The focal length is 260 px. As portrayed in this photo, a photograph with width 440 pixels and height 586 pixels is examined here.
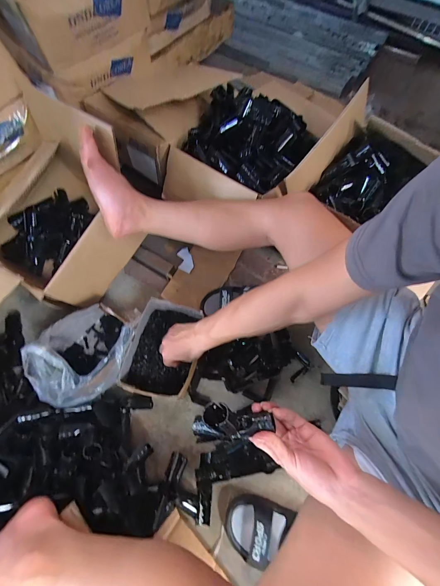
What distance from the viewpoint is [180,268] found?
2.516 ft

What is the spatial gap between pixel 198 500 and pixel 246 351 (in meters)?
0.323

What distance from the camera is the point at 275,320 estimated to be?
41.0 centimetres

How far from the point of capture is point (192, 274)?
779mm

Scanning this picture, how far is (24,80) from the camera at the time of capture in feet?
1.882

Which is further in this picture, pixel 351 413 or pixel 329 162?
pixel 329 162

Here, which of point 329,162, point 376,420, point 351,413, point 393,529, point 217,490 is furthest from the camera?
point 329,162

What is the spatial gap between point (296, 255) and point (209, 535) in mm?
604

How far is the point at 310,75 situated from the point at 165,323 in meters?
1.377

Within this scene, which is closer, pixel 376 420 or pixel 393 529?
pixel 393 529

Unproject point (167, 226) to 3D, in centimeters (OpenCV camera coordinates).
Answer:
(-12.2, -15.5, 60.6)

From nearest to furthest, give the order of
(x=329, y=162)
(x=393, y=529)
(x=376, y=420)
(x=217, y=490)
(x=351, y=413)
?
(x=393, y=529) → (x=376, y=420) → (x=351, y=413) → (x=217, y=490) → (x=329, y=162)

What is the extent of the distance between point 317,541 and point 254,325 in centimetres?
30.3

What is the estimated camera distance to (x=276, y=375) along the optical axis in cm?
65.2

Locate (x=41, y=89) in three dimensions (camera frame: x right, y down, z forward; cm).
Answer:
(-48.2, -55.0, 70.4)

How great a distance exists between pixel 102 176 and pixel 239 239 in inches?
12.77

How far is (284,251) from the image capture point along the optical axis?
55.4cm

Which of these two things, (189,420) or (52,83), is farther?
(52,83)

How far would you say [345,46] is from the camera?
119.5 cm

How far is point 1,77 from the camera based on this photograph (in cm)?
55.0

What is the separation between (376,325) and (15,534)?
26.38 inches

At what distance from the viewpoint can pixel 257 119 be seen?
57.9 centimetres

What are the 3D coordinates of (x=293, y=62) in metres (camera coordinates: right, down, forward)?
(0.347, -1.082, 1.226)
